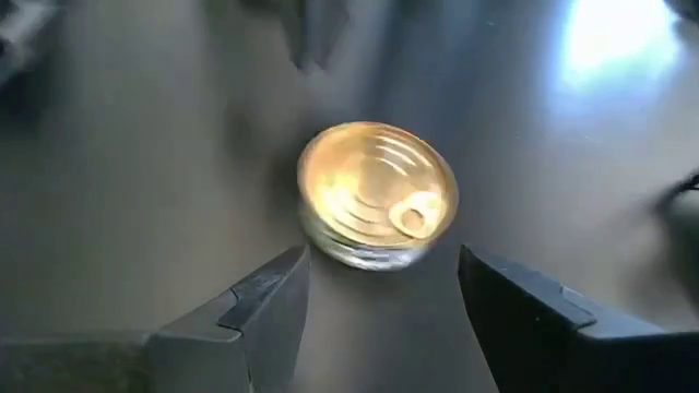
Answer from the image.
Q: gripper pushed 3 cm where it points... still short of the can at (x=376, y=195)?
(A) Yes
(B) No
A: (A) Yes
